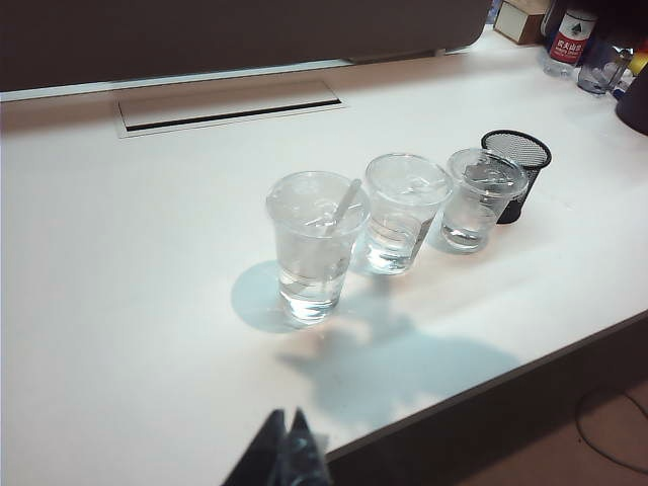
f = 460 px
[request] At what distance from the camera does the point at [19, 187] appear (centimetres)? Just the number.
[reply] 60.4
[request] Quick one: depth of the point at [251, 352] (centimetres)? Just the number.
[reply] 46.8
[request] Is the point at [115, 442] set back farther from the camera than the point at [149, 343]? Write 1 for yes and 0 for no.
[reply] 0
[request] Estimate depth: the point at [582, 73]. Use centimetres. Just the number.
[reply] 102.4
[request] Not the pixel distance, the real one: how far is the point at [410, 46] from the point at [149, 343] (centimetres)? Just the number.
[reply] 82.8
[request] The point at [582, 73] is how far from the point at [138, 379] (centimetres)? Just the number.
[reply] 107.1
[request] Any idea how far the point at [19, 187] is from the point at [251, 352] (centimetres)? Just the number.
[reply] 39.9
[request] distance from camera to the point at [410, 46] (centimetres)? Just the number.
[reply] 99.6
